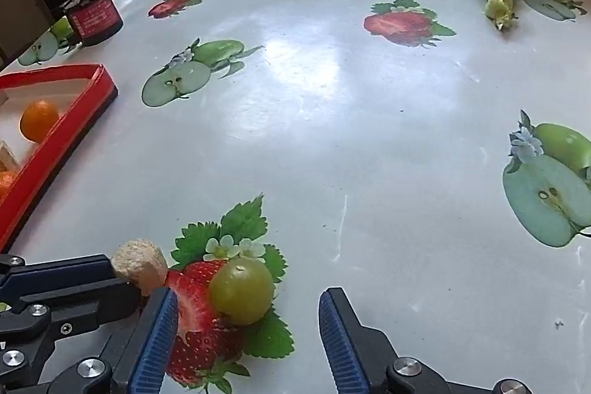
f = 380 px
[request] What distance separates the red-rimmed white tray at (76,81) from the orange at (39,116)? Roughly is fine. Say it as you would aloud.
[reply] six centimetres
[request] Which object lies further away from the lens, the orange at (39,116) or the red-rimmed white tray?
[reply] the red-rimmed white tray
